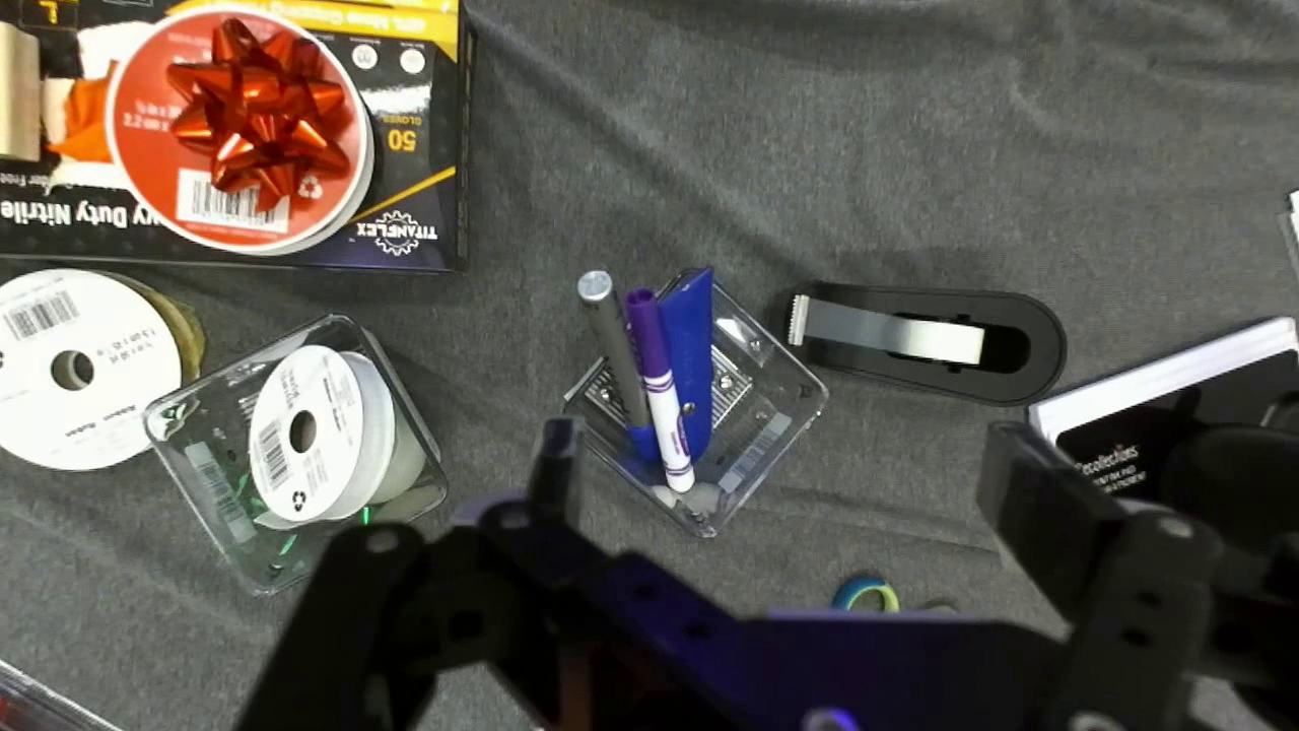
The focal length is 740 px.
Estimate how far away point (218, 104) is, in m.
0.288
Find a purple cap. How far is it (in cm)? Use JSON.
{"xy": [642, 306], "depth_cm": 32.8}
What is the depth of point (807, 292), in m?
0.386
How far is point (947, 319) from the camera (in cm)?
41.0
